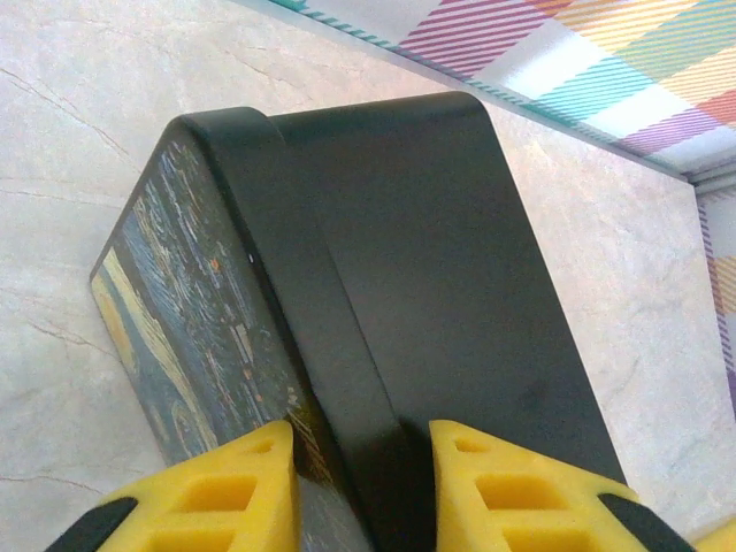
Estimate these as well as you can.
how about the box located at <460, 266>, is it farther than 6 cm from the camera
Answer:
yes
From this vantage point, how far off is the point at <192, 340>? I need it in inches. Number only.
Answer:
4.6
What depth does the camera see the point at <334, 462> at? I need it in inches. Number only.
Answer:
3.0
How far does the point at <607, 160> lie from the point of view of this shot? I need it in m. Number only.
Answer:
0.526
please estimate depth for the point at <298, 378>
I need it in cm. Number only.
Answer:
7.7
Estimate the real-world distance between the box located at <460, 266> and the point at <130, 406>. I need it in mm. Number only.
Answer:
186
